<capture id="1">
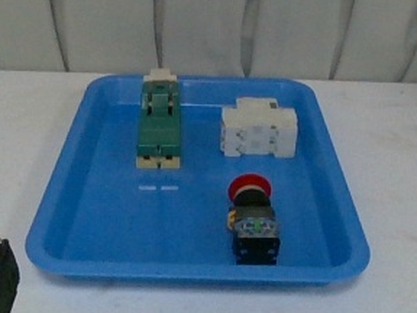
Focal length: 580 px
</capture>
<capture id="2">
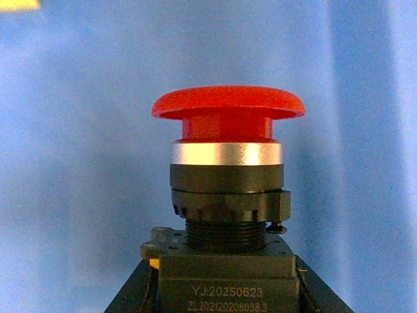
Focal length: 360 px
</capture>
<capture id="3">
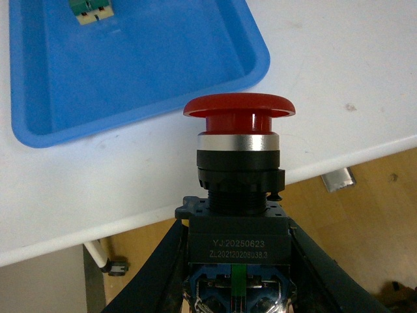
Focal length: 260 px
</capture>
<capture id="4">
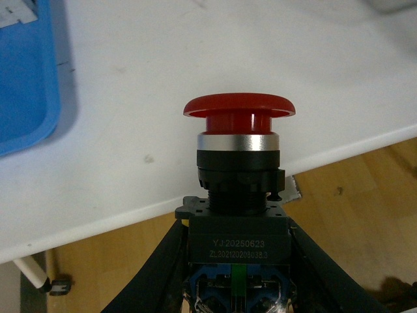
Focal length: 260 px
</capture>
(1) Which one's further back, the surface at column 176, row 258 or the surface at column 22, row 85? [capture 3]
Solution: surface at column 22, row 85
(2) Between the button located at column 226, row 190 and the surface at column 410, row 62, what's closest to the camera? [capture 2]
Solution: button located at column 226, row 190
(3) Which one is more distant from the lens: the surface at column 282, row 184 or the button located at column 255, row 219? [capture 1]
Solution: surface at column 282, row 184
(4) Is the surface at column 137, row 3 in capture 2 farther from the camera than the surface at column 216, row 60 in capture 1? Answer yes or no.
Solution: No
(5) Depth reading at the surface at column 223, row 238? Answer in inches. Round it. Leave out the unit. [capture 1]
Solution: 20
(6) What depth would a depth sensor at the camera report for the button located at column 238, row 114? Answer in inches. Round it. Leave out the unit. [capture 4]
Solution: 3
